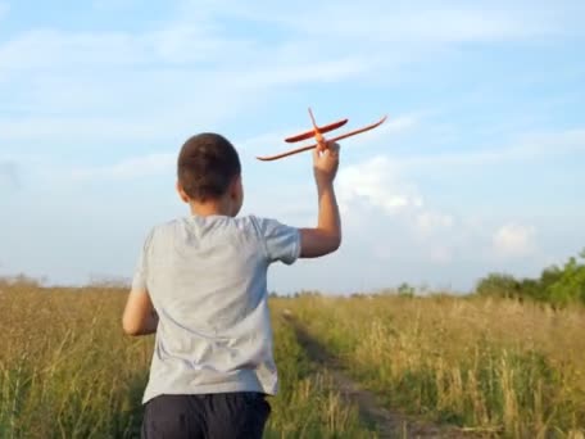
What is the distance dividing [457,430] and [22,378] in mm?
5726

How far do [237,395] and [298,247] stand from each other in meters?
0.53

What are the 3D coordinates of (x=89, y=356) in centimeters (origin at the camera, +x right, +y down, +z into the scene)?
(-176, 118, 861)

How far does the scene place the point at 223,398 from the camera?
3.17m

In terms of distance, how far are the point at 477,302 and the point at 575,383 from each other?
36.7 ft

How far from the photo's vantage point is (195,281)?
10.8ft

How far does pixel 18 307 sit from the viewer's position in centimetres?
811

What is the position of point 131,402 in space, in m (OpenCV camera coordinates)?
(-1.41, 1.60, 8.71)

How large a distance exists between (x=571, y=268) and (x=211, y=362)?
31.1 meters

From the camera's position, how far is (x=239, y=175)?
135 inches

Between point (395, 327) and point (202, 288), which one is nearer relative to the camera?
point (202, 288)

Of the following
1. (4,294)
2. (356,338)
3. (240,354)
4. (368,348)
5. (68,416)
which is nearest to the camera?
(240,354)

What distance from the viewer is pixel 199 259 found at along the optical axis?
10.9 feet

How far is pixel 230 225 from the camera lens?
3319 millimetres

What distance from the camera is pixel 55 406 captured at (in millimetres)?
7279

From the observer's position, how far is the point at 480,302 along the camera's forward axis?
2147 cm

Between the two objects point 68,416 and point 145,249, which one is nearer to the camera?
point 145,249

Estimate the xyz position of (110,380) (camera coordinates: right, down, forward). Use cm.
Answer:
(-158, 140, 868)

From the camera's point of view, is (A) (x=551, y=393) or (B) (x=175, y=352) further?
(A) (x=551, y=393)

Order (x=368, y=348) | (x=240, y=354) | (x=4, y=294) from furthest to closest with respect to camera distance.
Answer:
(x=368, y=348)
(x=4, y=294)
(x=240, y=354)

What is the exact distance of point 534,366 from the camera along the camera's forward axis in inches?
474

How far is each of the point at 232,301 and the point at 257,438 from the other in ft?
1.48

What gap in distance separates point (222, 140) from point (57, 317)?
6370 millimetres
